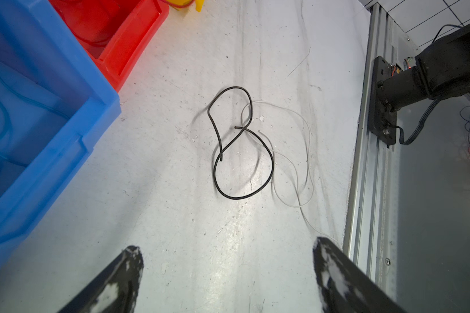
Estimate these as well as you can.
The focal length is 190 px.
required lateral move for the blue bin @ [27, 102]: Left
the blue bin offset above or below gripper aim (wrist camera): Up: 4.3 cm
